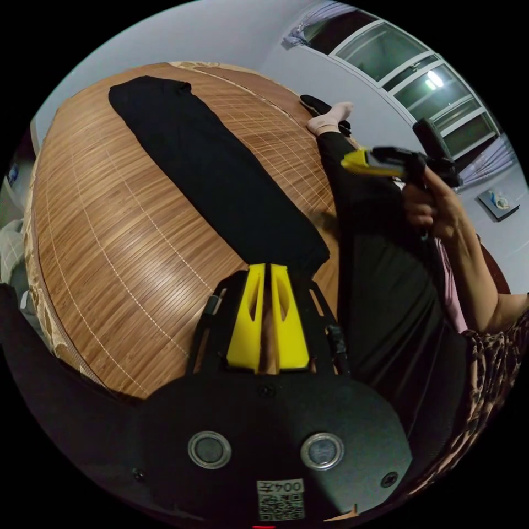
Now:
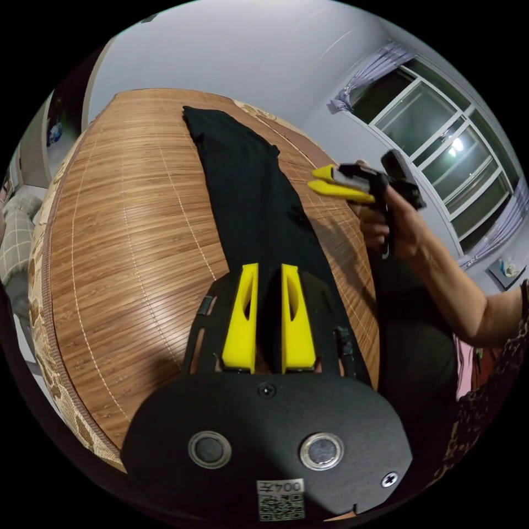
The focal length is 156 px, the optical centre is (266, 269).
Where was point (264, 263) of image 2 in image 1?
[165, 164]
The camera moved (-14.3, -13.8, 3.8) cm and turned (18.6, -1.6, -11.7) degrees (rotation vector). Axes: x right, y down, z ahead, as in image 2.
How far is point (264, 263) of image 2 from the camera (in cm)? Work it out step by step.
Match in image 1: (165, 164)
Lens distortion: too large to triangulate
Estimated depth ≈ 23.7 cm
